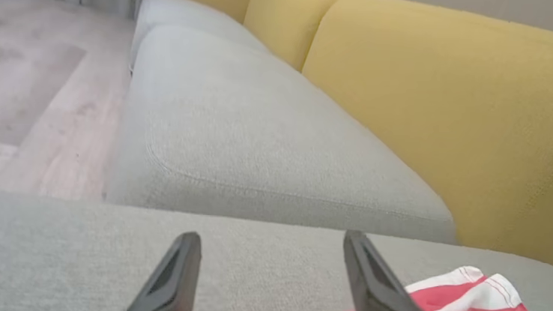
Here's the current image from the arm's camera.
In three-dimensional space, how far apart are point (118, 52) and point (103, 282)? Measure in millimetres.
about 2210 millimetres
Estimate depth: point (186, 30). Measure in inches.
about 49.9 inches
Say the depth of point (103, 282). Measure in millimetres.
about 200 millimetres
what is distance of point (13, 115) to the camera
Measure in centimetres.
about 112.3 centimetres
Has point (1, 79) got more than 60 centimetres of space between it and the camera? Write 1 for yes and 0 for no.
1
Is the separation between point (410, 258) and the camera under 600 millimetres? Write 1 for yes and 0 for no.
1
